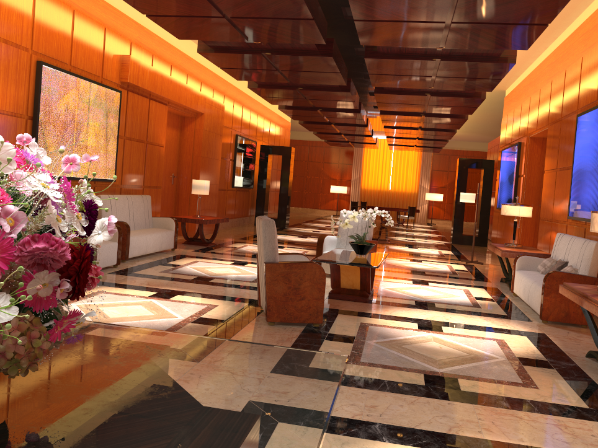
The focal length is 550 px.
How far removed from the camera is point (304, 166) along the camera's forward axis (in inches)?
1114

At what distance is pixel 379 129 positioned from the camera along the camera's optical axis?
24.6 metres

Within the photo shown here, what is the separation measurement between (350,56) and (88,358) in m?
11.0

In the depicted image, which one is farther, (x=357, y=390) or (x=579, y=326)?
(x=579, y=326)

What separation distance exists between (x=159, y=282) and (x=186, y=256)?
240 centimetres

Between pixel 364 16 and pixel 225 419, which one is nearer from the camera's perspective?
pixel 225 419

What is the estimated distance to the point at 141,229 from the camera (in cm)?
886

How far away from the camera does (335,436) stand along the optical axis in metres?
2.89

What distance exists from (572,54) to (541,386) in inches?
246

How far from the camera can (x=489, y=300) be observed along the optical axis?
7.20 m

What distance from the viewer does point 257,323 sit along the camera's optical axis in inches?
200

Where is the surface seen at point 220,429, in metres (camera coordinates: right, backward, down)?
(-0.17, -1.18, 0.43)

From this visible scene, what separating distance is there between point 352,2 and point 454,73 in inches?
137

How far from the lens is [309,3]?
614 cm

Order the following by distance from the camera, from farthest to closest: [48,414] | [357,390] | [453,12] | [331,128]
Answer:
[331,128]
[453,12]
[357,390]
[48,414]

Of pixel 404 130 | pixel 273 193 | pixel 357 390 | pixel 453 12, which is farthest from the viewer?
pixel 273 193

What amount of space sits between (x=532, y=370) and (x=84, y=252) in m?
4.04

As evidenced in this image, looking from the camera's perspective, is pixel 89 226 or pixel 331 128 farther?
pixel 331 128

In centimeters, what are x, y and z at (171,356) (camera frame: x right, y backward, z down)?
(-37, -163, 39)

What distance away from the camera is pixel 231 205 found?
15.1 m

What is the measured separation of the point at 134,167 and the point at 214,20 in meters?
3.55

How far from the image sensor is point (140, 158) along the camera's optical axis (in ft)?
31.6

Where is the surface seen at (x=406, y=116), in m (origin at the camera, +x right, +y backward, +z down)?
(2.69, -13.73, -2.72)
